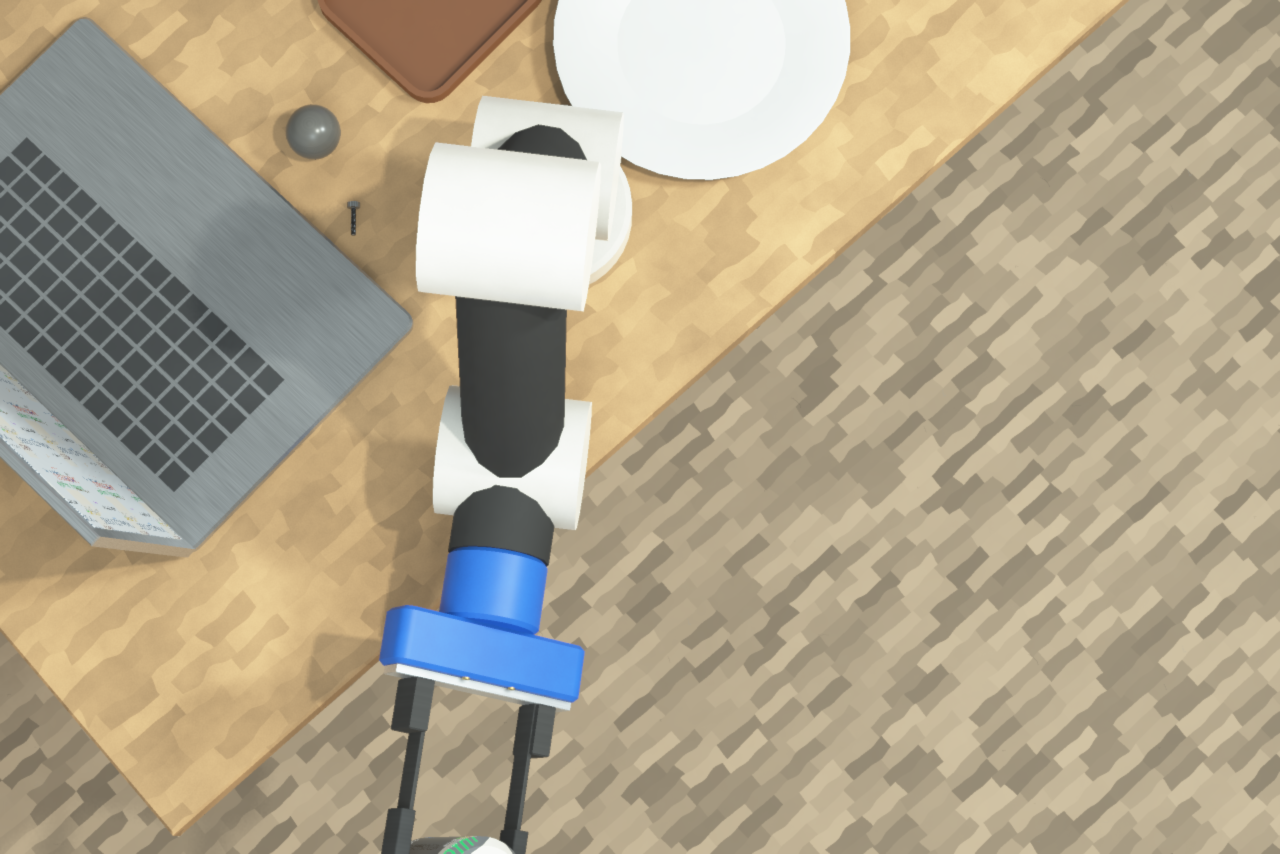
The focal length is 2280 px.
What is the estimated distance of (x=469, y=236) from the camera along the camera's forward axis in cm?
127.6

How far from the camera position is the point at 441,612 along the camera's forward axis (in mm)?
1466

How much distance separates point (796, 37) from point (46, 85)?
0.550 meters

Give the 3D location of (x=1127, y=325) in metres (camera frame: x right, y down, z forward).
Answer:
(0.541, -0.113, 2.528)

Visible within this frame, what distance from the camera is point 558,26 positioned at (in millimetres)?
1662

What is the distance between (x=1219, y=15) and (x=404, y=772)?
1558mm

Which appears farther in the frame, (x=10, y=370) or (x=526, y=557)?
(x=10, y=370)

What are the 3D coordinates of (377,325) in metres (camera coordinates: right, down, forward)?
(-0.188, -0.073, 1.629)

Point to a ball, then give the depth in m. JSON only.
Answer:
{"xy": [313, 131], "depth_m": 1.627}

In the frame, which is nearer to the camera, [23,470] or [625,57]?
[23,470]

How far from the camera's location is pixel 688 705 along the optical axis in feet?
8.043

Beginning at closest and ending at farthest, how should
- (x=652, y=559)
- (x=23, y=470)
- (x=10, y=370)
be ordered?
(x=23, y=470), (x=10, y=370), (x=652, y=559)

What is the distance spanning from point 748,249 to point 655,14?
0.624 feet

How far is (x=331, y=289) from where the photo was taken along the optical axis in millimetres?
1634

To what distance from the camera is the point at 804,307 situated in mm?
2531

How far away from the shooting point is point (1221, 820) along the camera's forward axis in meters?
2.430

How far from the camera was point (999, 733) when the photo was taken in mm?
2446

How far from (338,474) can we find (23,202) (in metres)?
0.304
